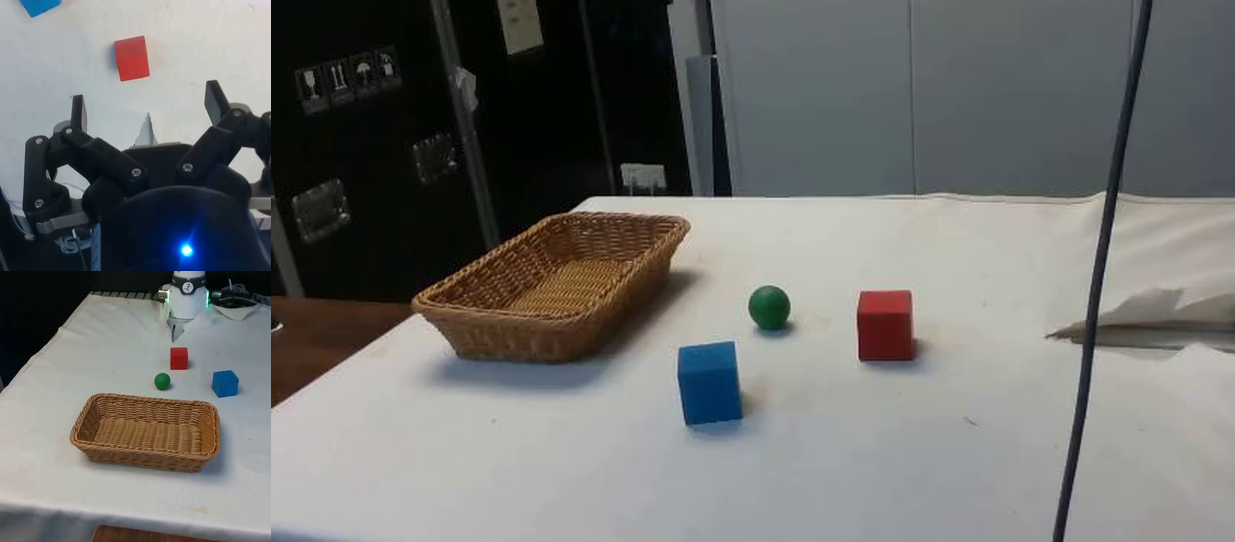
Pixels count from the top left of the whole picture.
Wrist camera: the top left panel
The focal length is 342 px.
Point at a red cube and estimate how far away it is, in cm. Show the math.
Pixel: (133, 58)
Endpoints: (128, 38), (134, 78)
Apparent span = sqrt((134 - 128)^2 + (78 - 38)^2) = 40 px
Actual span ≈ 6.4 cm
Distance from the camera = focal length * actual span / apparent span = 342 * 6.4 / 40 = 54.7 cm
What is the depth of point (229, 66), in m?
0.61
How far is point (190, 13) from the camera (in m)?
0.54
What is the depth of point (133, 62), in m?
0.54
